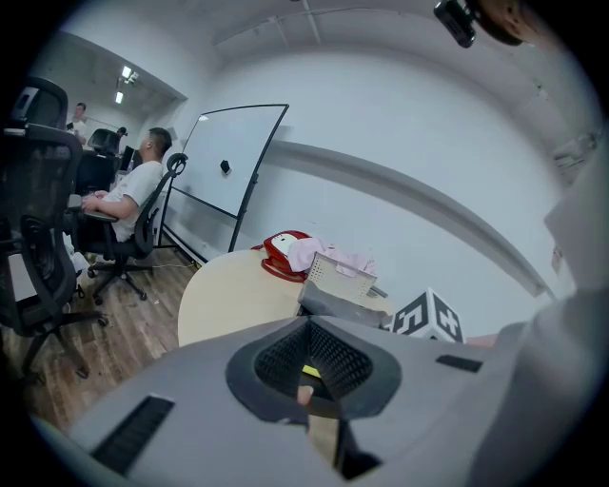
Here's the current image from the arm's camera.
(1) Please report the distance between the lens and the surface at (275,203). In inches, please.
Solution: 44.1in
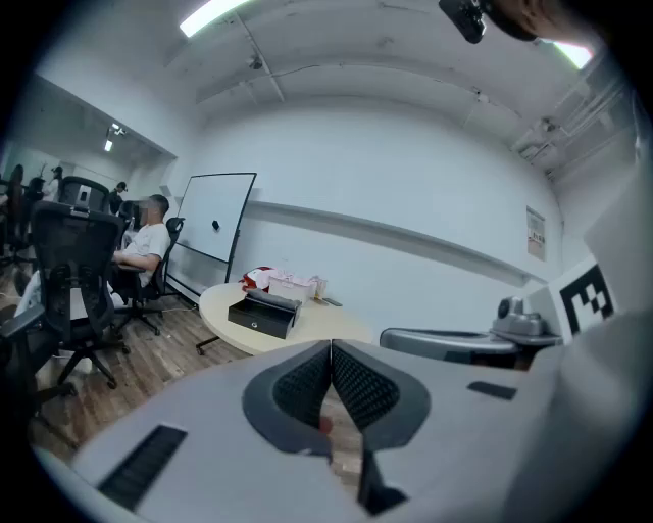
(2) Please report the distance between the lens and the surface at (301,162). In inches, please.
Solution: 52.6in
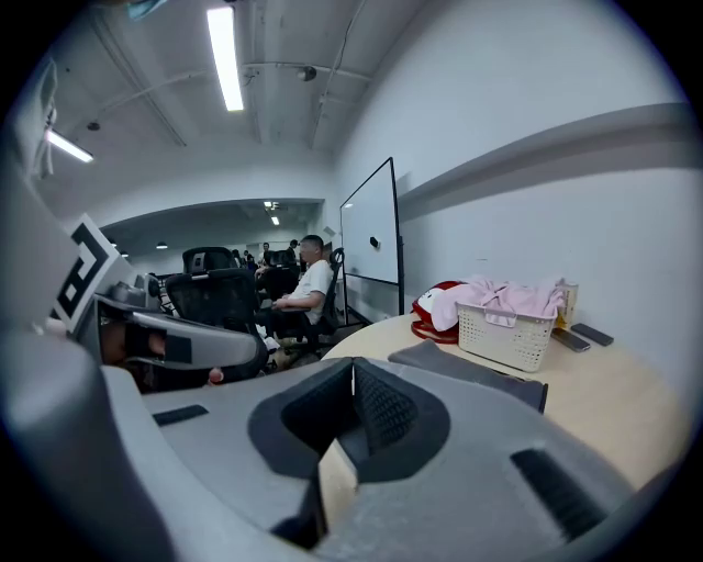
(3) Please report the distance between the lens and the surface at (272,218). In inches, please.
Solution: 167.1in
